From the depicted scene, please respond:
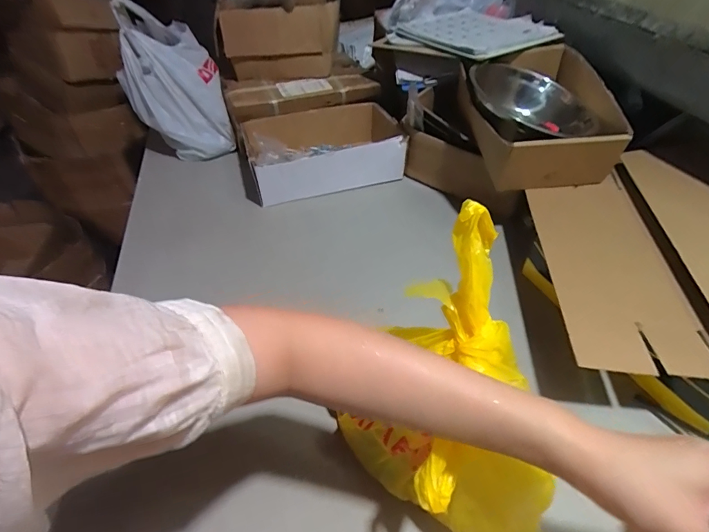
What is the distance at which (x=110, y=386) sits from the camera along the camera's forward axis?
0.20 m

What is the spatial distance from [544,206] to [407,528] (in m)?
0.56

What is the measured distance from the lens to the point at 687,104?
0.63 meters

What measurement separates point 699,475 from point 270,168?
2.577ft

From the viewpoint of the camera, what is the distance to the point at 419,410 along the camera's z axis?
0.31 m

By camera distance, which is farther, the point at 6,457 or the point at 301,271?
the point at 301,271

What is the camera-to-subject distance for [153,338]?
21.8 centimetres

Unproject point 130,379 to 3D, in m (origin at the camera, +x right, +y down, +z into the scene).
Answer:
(-0.115, 0.058, 0.204)

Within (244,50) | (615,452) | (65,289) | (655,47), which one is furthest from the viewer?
(244,50)

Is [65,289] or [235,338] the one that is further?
[235,338]

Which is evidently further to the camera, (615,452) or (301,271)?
(301,271)

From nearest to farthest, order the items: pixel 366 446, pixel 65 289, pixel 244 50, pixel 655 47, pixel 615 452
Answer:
pixel 65 289
pixel 615 452
pixel 366 446
pixel 655 47
pixel 244 50

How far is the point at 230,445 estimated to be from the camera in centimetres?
54.7

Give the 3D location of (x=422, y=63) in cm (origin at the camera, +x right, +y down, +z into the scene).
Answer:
(14.9, -44.4, 87.5)

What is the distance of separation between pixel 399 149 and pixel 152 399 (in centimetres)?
78.3

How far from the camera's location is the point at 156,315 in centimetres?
22.7

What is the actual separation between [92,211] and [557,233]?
160.0cm

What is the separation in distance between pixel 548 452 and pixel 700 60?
0.67 meters

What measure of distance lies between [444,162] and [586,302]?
42.4 cm

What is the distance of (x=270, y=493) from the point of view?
48.6 cm

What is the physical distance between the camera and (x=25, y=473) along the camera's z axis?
174 millimetres

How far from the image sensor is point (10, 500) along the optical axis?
179mm

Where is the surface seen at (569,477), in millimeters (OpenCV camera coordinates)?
(147, 145, 274)
